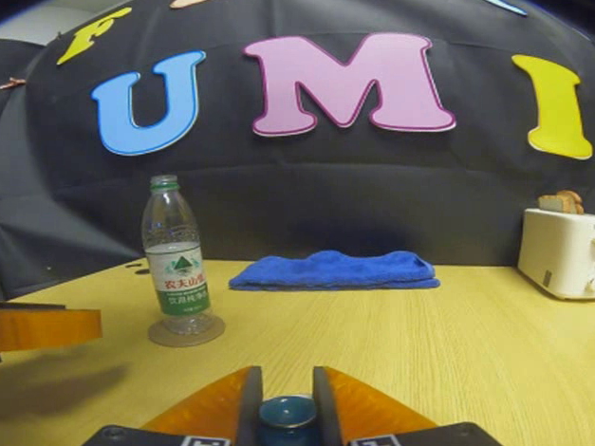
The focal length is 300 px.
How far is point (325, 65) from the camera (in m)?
0.47
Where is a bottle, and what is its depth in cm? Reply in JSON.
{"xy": [167, 224], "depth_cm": 32.3}
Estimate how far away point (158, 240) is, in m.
0.33
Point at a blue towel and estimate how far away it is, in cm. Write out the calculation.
Pixel: (327, 269)
Edge pixels: (245, 270), (433, 270)
Size in pixels = 433 - 245 = 188 px
Physical size ~ 35.8 cm
Depth = focal length * physical size / size in pixels = 300 * 35.8 / 188 = 57.1 cm
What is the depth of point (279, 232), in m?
0.66
